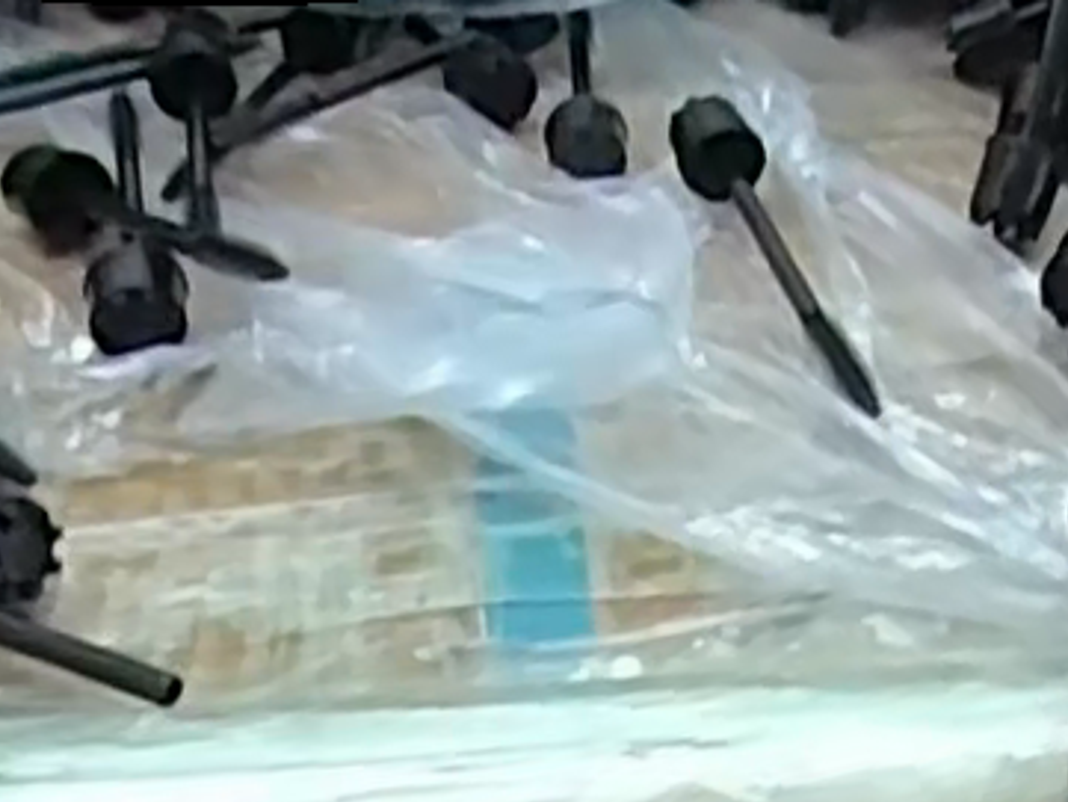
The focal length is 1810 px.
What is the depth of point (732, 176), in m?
0.296
